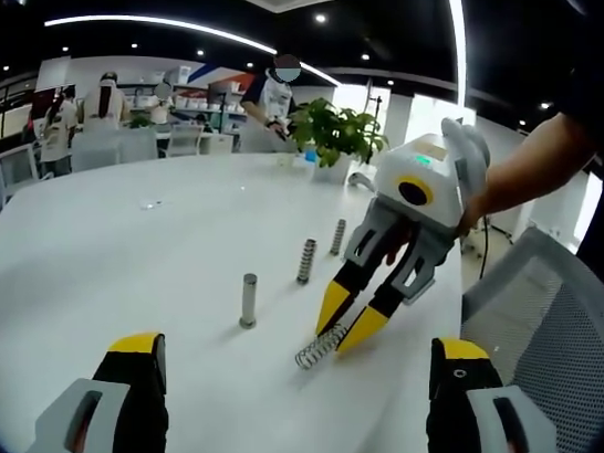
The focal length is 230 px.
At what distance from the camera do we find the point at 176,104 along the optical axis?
4.03 meters

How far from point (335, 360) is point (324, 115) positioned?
83.7 cm

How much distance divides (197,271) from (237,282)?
54mm

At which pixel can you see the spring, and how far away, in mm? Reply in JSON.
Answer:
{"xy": [318, 348], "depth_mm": 164}

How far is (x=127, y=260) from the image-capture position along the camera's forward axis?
248 mm

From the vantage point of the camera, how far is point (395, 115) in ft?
15.39

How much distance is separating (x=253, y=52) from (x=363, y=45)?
2590mm

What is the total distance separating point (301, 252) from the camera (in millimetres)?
357

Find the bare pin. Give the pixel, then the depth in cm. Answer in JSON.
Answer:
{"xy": [248, 298], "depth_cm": 19.3}

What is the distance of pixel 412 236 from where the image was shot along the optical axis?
0.611ft

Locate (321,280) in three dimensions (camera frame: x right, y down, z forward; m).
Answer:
(0.025, 0.069, 0.297)

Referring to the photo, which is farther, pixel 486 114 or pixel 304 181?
pixel 486 114

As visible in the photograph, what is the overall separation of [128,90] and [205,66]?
71.88 inches

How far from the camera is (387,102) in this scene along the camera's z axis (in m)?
4.68

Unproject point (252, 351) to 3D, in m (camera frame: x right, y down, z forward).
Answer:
(-0.043, 0.108, 0.178)

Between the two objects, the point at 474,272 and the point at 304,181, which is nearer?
the point at 304,181

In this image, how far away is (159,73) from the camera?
345.7 cm

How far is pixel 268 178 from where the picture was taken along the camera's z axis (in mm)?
800

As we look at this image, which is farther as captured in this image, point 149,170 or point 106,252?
point 149,170
